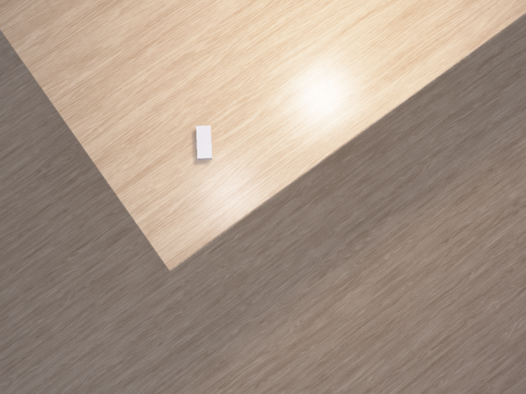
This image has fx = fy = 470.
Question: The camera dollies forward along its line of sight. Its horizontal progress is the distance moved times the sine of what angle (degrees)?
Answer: 6°.

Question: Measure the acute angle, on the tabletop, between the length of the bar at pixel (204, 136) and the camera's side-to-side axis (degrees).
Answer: 87°.

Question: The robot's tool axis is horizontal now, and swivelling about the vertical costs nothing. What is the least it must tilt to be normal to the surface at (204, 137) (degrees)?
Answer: 90°.

